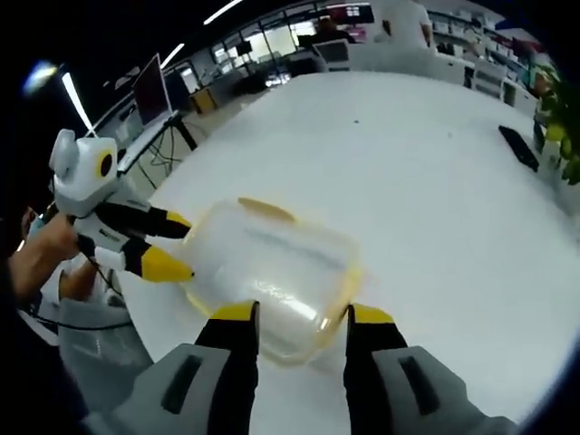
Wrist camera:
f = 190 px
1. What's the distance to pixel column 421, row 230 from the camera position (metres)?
~0.19 metres.
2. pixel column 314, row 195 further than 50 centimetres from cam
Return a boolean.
False
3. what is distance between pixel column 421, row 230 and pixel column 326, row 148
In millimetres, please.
~221 millimetres.
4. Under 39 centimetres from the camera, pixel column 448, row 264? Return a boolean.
True
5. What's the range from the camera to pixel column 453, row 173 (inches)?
~9 inches.
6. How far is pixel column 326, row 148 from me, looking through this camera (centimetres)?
~33 centimetres.
